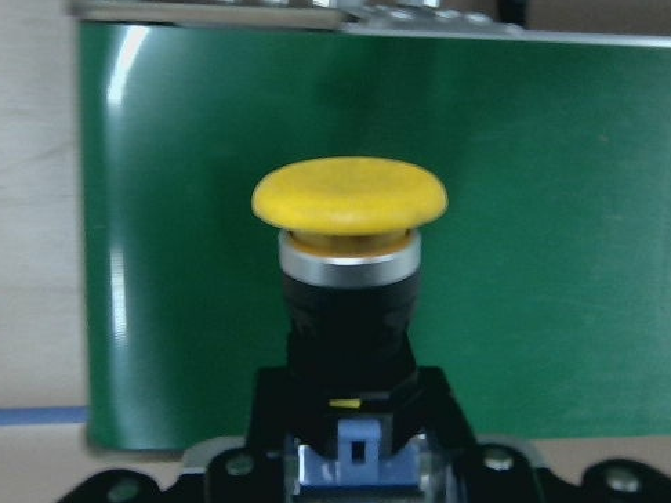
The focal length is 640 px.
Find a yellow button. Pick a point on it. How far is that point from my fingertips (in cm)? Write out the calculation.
Where the fingertips would meet: at (347, 406), depth ≈ 16.0 cm
Yellow button: at (351, 195), depth ≈ 13.5 cm
Forward = object depth - fingertip depth = 13.5 - 16.0 = -2.5 cm
Right of the fingertips ≈ -0.1 cm
Down from the fingertips ≈ -5.3 cm
Straight-line distance = √(forward² + right² + down²) = √((-2.5)² + (-0.1)² + (-5.3)²) = 5.9 cm
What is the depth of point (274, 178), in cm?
14.5
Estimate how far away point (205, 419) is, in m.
0.214
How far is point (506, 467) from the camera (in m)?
0.110
